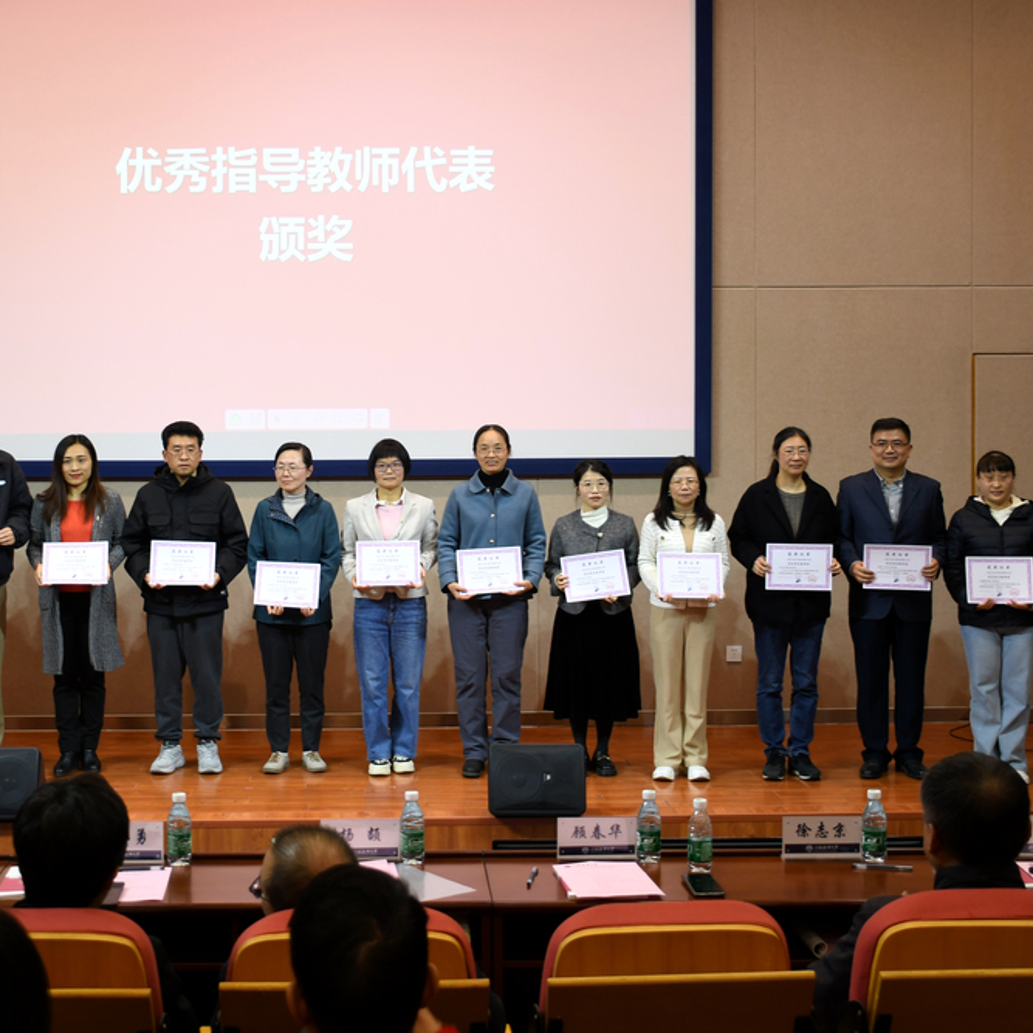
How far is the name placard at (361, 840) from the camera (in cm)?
366.0
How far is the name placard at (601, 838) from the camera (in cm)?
364.0
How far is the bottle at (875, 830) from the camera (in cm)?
365.0
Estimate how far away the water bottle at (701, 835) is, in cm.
363.7
